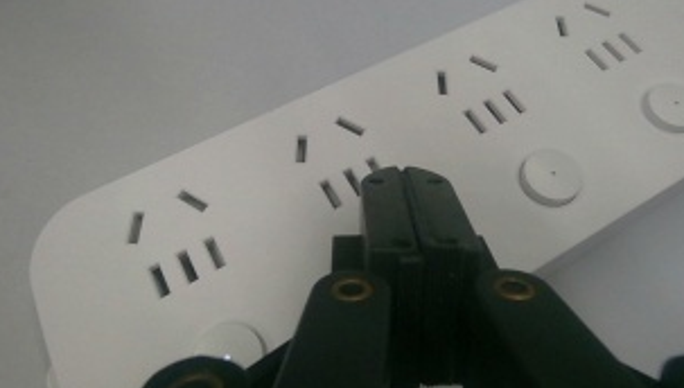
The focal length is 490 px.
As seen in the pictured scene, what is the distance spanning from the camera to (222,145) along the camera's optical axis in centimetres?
12.2

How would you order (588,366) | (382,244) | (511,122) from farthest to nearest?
(511,122) → (382,244) → (588,366)

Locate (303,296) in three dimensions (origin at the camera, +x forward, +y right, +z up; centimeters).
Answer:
(10.5, -0.8, -2.2)

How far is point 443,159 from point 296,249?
0.139ft

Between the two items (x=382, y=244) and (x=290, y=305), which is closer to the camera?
(x=382, y=244)

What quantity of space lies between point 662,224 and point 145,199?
14.8 centimetres

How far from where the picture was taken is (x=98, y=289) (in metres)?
0.106

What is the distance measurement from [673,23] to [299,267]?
0.425ft

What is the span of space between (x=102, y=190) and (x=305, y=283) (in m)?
0.053

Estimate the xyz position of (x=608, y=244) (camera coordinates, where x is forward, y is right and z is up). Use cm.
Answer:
(14.6, 8.0, -1.5)

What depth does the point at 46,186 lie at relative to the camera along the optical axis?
0.150m

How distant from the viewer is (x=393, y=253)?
2.85 inches

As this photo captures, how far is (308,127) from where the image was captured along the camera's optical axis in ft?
0.409

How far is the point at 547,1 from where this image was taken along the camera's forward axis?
144 millimetres

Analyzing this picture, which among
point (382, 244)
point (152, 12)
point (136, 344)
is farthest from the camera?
point (152, 12)

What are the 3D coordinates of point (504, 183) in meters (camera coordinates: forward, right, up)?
(0.118, 0.039, 0.002)

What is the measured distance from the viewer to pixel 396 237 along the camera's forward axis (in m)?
0.075

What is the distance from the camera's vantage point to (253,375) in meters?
0.064

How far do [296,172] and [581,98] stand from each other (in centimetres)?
7.8

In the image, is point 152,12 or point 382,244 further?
point 152,12

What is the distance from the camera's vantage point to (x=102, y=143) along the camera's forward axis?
0.157 m

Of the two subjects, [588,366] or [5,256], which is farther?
[5,256]

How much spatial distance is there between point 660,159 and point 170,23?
164mm
